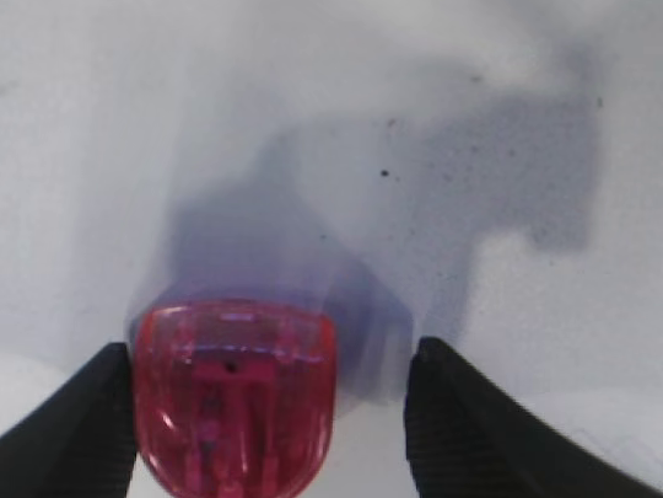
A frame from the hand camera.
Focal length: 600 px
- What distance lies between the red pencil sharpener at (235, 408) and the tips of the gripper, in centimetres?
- 1.5 cm
